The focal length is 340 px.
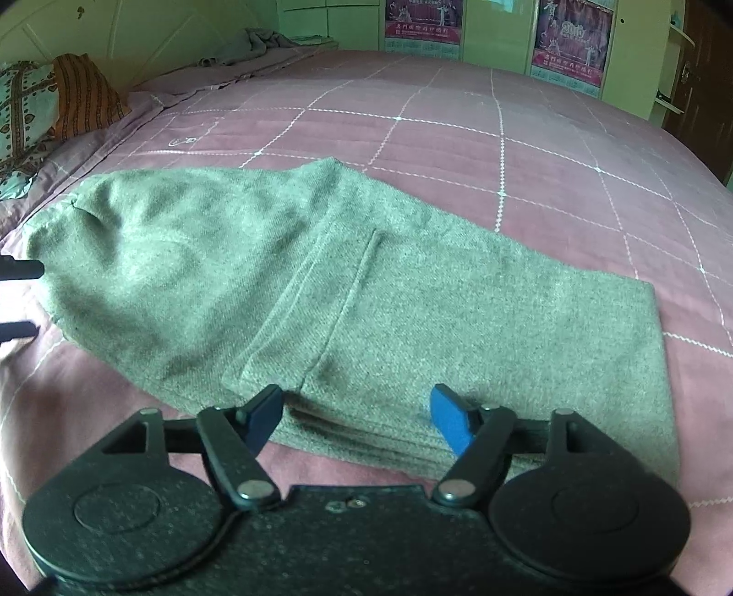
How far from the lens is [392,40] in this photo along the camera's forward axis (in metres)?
1.33

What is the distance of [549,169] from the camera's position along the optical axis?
0.35 m

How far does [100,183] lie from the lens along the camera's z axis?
0.27 meters

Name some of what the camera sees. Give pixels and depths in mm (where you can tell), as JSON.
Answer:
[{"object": "rumpled grey blanket", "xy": [257, 46], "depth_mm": 904}, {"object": "dark door", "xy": [701, 87]}, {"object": "pink quilted bed", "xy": [526, 151], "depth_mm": 386}]

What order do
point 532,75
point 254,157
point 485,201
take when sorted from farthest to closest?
point 532,75 → point 254,157 → point 485,201

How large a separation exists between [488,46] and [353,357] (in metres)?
1.87

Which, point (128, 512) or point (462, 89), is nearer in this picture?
point (128, 512)

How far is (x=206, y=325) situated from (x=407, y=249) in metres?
0.15

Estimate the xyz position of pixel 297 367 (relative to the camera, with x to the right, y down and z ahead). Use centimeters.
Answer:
(-3.3, 2.5, 18.1)

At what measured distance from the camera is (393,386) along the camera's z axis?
0.17 metres

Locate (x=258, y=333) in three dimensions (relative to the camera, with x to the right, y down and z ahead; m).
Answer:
(-0.060, 0.007, 0.199)

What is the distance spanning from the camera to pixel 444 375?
0.579 ft

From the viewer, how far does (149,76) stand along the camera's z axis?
2.577 feet

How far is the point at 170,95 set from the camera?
615 millimetres

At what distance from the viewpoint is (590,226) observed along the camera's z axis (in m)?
0.28

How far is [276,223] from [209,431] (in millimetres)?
211

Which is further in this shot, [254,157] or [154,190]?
[254,157]

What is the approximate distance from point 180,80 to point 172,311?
905mm
